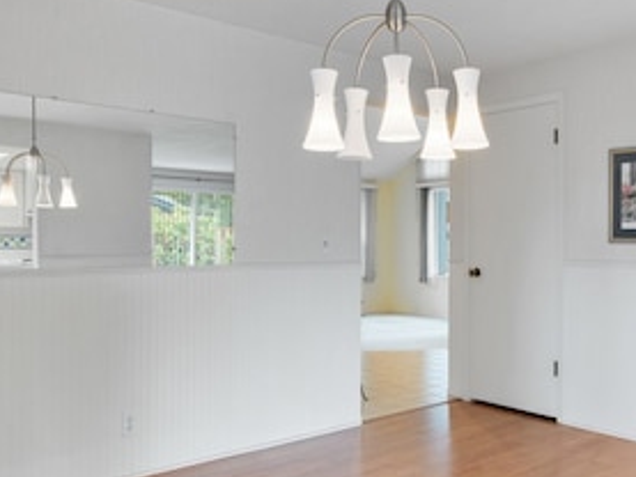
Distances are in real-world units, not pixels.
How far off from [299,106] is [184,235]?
3.47ft

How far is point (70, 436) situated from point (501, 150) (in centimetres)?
311

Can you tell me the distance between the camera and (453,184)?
16.0ft

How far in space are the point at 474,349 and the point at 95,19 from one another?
3.17 metres

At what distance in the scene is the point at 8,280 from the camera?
11.0 feet

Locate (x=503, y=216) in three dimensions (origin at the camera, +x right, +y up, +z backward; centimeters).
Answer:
(133, 16, -455)

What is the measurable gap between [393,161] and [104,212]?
6.68 m

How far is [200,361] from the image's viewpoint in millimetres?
3819

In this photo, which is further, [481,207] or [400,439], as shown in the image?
[481,207]

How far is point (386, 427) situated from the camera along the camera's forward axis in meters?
4.27

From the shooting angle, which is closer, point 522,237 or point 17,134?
point 17,134

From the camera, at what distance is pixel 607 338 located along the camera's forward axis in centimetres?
385

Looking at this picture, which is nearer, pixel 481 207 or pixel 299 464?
pixel 299 464

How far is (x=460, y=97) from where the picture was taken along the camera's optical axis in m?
1.95

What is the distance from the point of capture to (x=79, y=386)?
3485 millimetres

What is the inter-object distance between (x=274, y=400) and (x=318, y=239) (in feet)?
3.27

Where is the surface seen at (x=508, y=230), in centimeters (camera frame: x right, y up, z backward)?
(136, 6, -452)

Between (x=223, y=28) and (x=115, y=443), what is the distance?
2.27 metres

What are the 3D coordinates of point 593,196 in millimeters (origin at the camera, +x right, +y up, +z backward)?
(1740, 270, -3932)

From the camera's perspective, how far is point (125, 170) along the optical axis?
12.0ft

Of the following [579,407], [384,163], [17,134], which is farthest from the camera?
[384,163]

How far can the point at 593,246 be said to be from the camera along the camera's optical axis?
3.93 meters

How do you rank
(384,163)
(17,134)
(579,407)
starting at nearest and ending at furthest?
(17,134) → (579,407) → (384,163)
